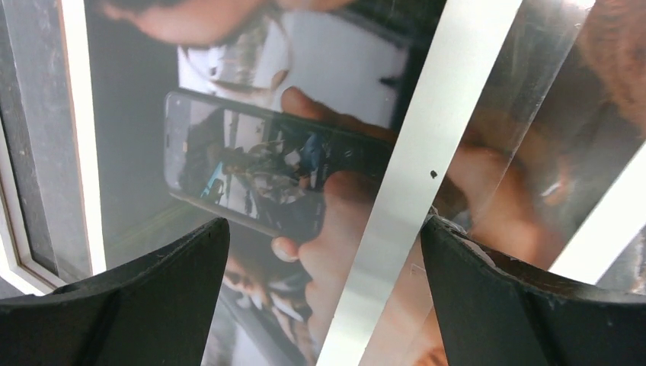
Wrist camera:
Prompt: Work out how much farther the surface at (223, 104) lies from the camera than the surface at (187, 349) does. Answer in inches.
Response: 2.5 inches.

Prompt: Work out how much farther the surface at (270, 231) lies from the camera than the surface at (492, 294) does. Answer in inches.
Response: 4.1 inches.

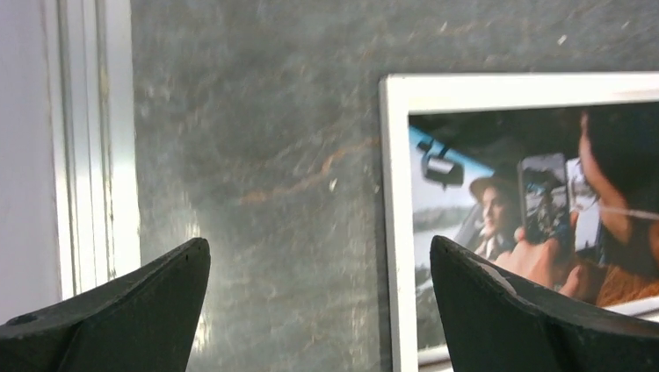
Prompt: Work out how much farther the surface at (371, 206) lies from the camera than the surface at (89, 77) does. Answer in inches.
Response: 3.4 inches.

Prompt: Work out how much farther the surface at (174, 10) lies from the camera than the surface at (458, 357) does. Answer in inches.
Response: 8.5 inches.

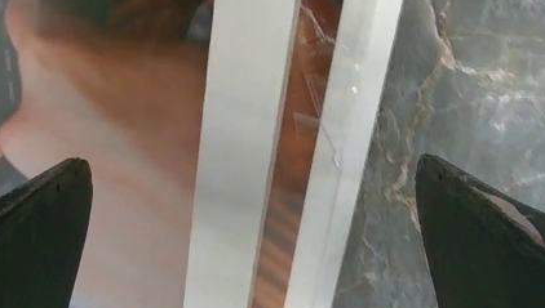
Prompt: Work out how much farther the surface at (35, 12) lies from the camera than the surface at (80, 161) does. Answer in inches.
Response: 1.1 inches.

